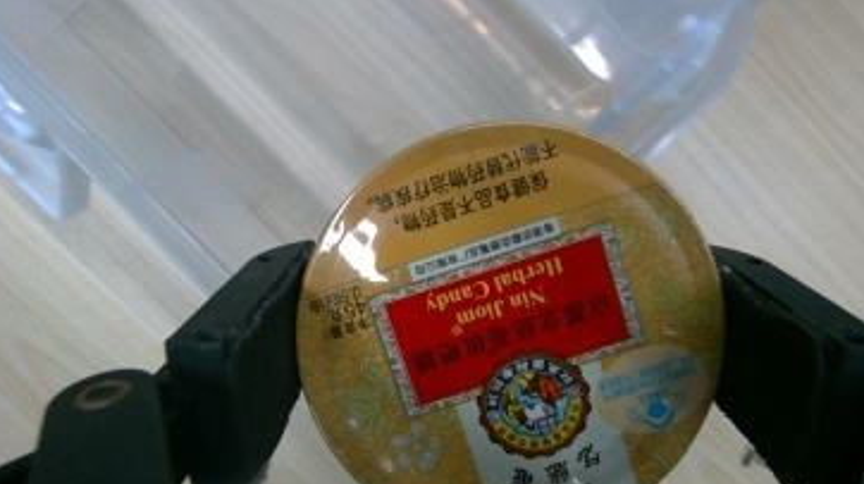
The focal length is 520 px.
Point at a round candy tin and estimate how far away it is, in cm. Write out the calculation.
Location: (509, 332)
Endpoints: (299, 325), (721, 325)
Span in the image = 721 - 299 = 422 px
Physical span: about 5.9 cm
Depth = focal length * physical span / span in the image = 520 * 5.9 / 422 = 7.3 cm
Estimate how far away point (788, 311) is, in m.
0.069
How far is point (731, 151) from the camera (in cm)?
26.8
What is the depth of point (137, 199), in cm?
24.3
